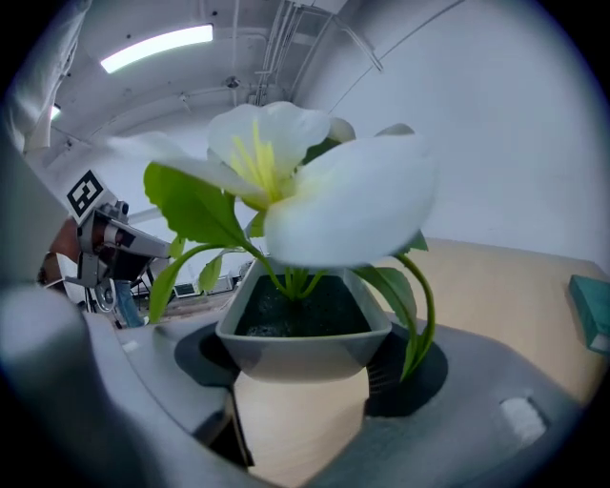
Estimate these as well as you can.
Q1. Depth reading at the spot at (175, 295)?
a) 1.81m b) 3.82m c) 0.86m d) 8.04m
A1. a) 1.81m

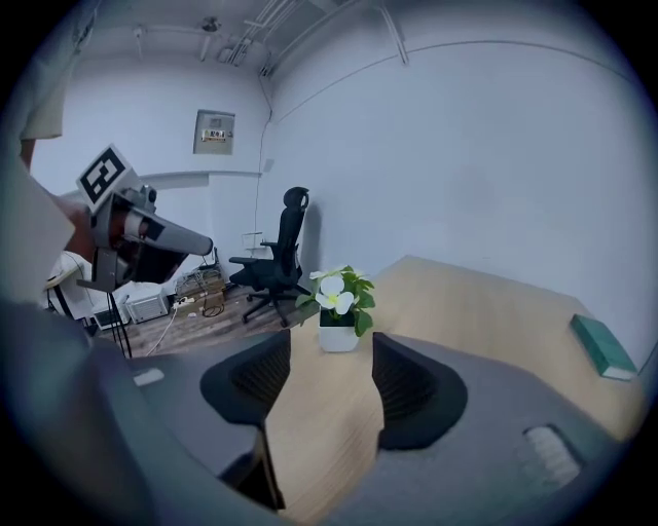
Q2. Depth reading at the small white pot near (337, 335)?
a) 1.12m b) 0.23m c) 0.51m d) 2.45m
A2. b) 0.23m

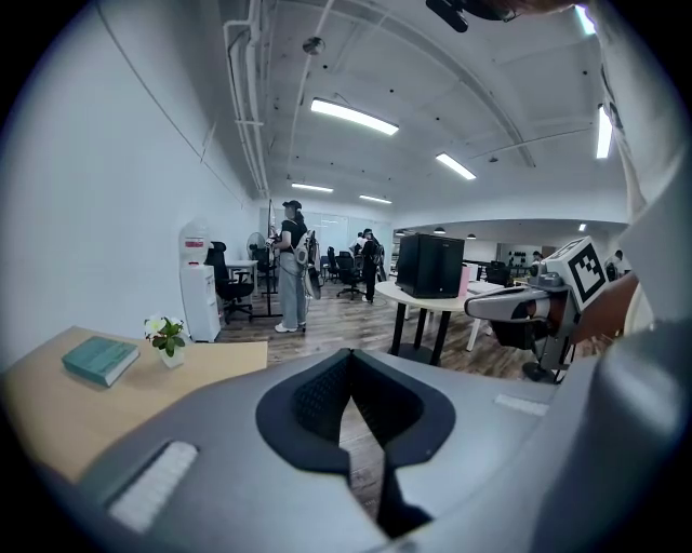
Q3. Depth reading at the black box near (433, 266)?
a) 0.13m b) 0.27m c) 0.56m d) 1.14m
A3. d) 1.14m

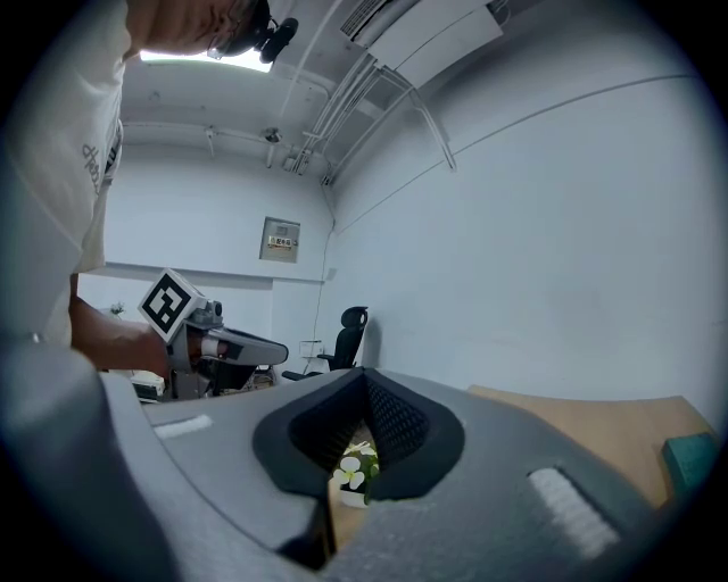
Q4. Depth reading at the spot at (282, 339)?
a) 0.48m b) 3.69m c) 0.95m d) 1.87m
A4. d) 1.87m

